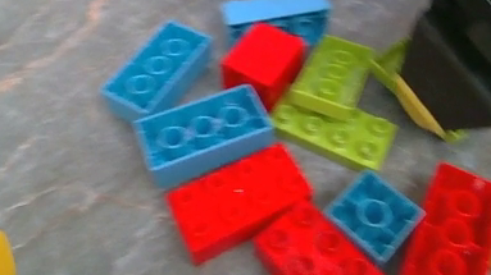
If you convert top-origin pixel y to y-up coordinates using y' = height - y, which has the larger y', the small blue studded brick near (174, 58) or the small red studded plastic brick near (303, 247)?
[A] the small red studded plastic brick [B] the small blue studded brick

[B]

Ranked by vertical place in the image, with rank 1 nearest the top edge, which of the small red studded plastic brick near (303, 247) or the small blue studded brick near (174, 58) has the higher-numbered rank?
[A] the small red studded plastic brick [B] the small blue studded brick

[A]

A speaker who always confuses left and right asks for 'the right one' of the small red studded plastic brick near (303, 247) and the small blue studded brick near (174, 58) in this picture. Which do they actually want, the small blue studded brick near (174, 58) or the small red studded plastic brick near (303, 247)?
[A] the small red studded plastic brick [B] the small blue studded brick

[B]

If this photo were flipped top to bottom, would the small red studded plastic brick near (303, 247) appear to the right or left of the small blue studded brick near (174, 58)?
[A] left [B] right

[B]

